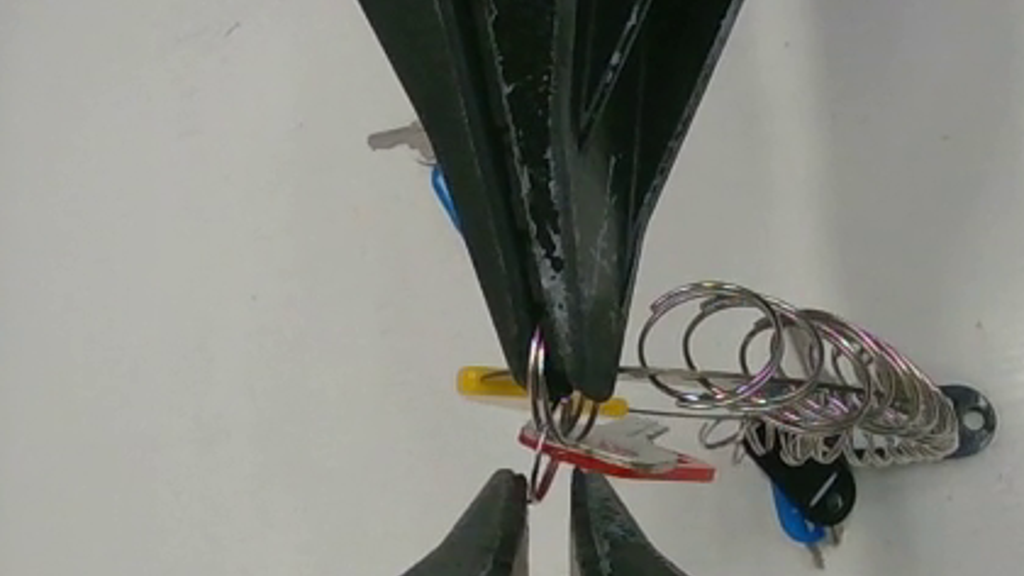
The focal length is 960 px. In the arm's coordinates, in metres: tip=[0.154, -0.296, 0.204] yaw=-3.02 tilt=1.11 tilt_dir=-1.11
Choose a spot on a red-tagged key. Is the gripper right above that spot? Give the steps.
Red-tagged key: at (618, 450)
Spot straight below the gripper: (885, 500)
Offset right in the picture ≈ 0.006 m, after correcting for the viewing angle (in raw pixels, the point is left of the landing spot)
Offset up in the picture ≈ 0.007 m
Picture right, in the arm's axes = (cos(yaw), sin(yaw)) = (cos(-3.02), sin(-3.02)) = (-0.993, -0.121)
Picture up, in the arm's axes = (-sin(yaw), cos(yaw)) = (0.121, -0.993)
Move = offset right * picture right + offset up * picture up = 0.006 * (-0.993, -0.121) + 0.007 * (0.121, -0.993) = (-0.005, -0.008) m
New position = tip + move = (0.154, -0.296) + (-0.005, -0.008) = (0.149, -0.304) m
Length of the move = sqrt((-0.005)^2 + (-0.008)^2) = 0.009 m
Lined up (within 0.02 m)? 0.009 < 0.02, so yes
